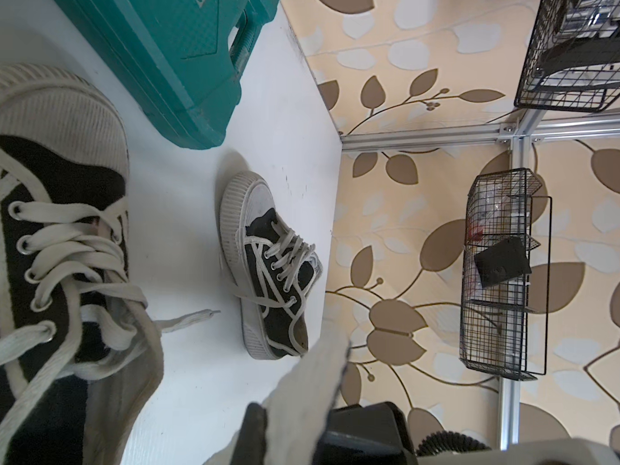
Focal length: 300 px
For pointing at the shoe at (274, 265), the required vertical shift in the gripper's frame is down.
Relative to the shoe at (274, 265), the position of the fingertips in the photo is lower.
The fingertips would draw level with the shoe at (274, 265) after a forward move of 24.2 cm.
